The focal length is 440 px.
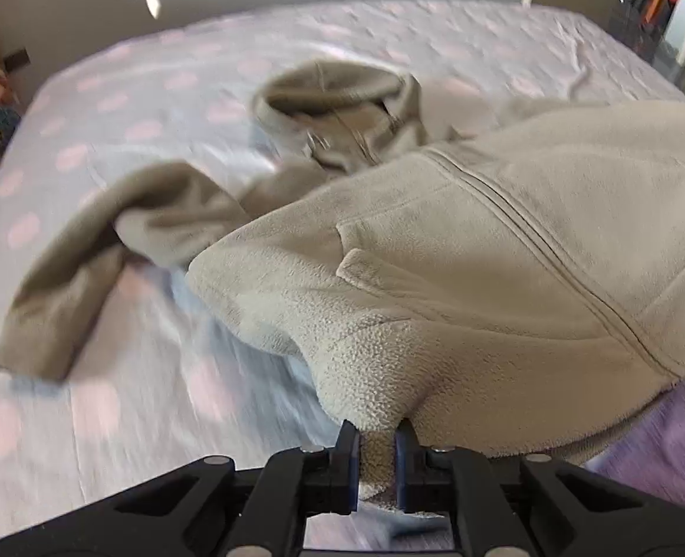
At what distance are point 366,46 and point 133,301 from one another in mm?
747

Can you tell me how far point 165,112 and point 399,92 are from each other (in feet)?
1.412

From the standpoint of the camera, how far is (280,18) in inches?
39.56

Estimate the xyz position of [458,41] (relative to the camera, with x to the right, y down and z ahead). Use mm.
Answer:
(271, -593, 944)

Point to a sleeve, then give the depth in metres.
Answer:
(82, 279), 0.462 metres

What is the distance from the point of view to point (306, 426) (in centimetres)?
41.5

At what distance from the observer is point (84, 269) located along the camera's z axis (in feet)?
1.548

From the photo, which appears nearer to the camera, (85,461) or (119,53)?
(85,461)

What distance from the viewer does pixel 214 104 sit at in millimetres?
750

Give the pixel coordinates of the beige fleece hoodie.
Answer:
[495,260]

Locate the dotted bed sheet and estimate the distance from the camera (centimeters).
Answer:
(101, 84), 85.8 centimeters

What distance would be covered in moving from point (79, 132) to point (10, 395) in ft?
1.801

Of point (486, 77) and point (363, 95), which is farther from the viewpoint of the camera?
point (486, 77)

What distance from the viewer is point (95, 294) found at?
1.545 ft

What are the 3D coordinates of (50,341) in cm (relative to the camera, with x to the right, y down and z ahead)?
(-33.6, 6.2, 41.8)

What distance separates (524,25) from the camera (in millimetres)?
1052

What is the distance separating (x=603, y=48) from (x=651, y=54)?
2241 millimetres

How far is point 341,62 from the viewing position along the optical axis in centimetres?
69.0

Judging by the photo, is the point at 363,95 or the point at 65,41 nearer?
the point at 363,95

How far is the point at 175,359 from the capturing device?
0.460 meters
